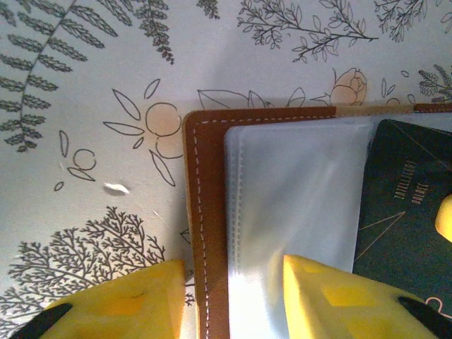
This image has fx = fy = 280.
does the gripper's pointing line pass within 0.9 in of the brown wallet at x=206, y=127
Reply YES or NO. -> NO.
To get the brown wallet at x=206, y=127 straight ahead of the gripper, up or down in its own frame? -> Up.
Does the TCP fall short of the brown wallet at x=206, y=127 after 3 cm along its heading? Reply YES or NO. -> NO.
